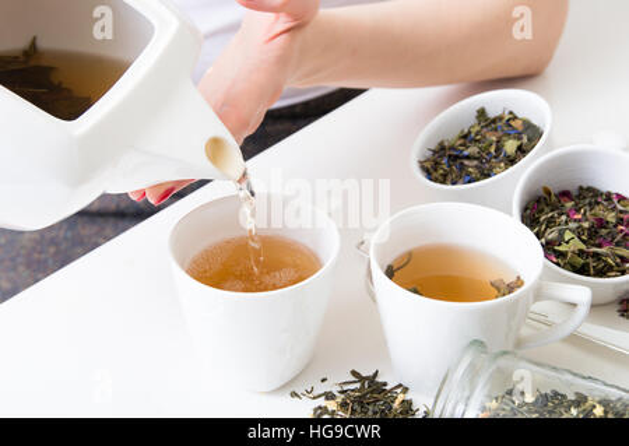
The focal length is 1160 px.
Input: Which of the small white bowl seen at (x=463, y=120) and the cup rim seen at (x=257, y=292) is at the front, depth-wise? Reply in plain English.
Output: Between the small white bowl seen at (x=463, y=120) and the cup rim seen at (x=257, y=292), the lens is nearest to the cup rim.
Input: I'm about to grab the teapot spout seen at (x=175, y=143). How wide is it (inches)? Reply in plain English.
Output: The physical width of the teapot spout seen at (x=175, y=143) comes out to 1.6 inches.
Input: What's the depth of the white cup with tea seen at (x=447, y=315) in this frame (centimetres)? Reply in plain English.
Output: The z-distance from the camera to the white cup with tea seen at (x=447, y=315) is 53.5 centimetres.
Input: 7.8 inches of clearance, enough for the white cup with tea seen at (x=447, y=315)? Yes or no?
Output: Yes.
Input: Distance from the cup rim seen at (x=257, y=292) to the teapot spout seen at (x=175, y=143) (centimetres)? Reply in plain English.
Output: Straight-line distance, the teapot spout seen at (x=175, y=143) to the cup rim seen at (x=257, y=292): 8.2 centimetres.
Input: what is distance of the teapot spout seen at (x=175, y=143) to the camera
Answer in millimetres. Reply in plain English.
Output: The distance from the camera to the teapot spout seen at (x=175, y=143) is 521 millimetres.
